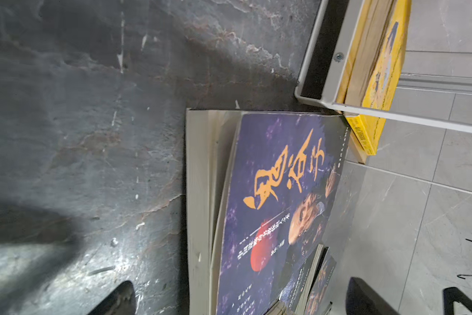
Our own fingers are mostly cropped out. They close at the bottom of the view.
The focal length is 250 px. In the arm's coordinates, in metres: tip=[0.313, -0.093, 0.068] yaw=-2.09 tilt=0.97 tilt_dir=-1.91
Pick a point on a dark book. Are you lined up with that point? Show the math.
Dark book: at (263, 160)
Going straight down, the gripper lands at: (153, 243)
Error right in the image ~ 0.050 m
Error up in the image ~ 0.035 m
Image right, in the arm's axes = (cos(yaw), sin(yaw)) = (cos(-2.09), sin(-2.09)) = (-0.496, -0.868)
Image up, in the arm's axes = (-sin(yaw), cos(yaw)) = (0.868, -0.496)
Move = error right * image right + error up * image up = 0.050 * (-0.496, -0.868) + 0.035 * (0.868, -0.496) = (0.006, -0.061) m
Target = tip + move = (0.313, -0.093) + (0.006, -0.061) = (0.319, -0.154) m
Length of the move = sqrt(0.006**2 + (-0.061)**2) = 0.061 m
Lined up (within 0.02 m)? 0.061 >= 0.02, so no
